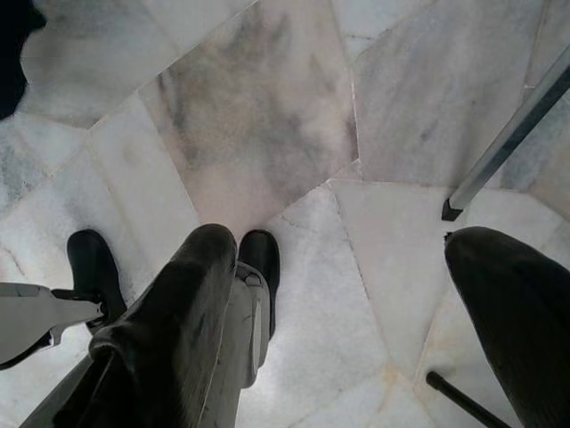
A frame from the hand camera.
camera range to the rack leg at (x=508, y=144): 41.6 centimetres
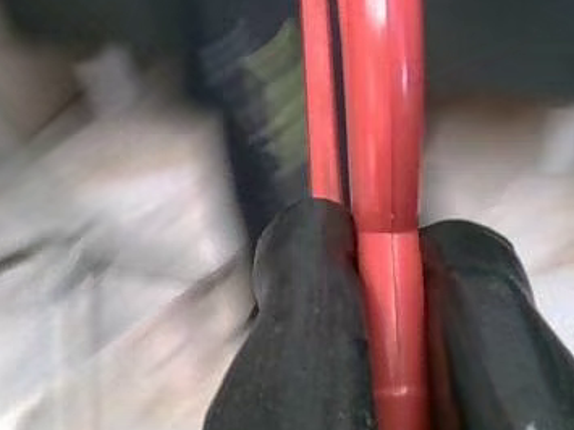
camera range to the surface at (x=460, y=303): 7.2 centimetres
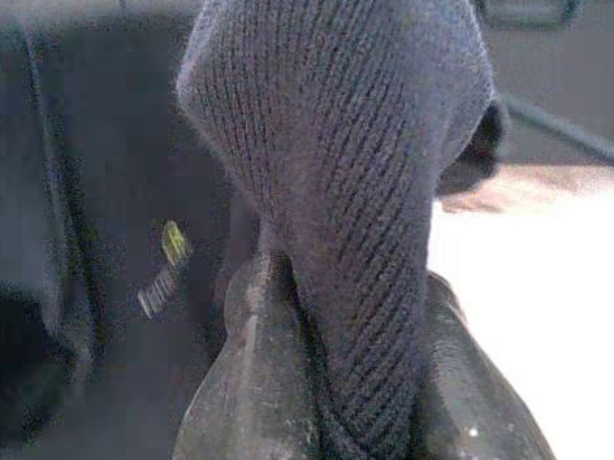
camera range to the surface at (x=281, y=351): 6.1 centimetres
